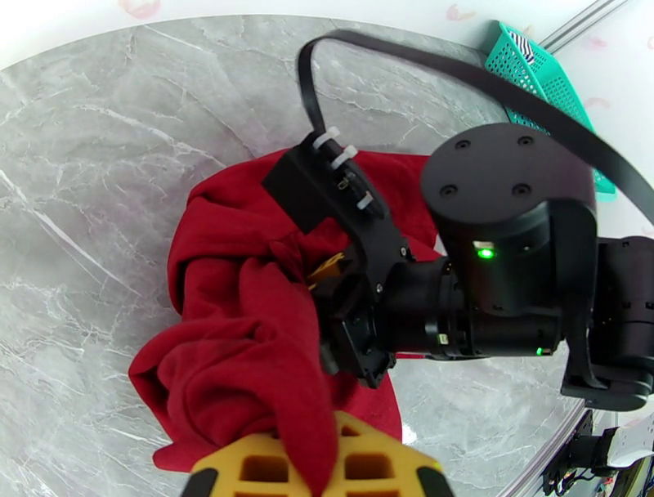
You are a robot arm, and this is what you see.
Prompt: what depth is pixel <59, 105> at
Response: 23.8cm.

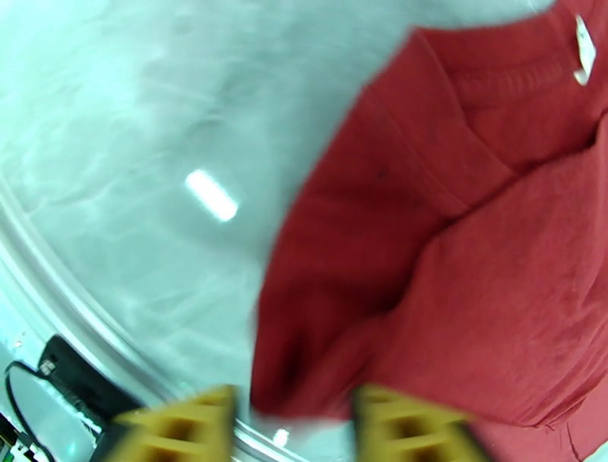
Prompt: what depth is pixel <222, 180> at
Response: 10.3cm.

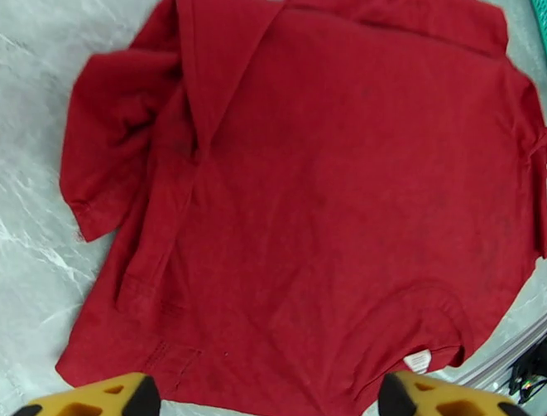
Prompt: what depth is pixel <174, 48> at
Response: 20.5cm.

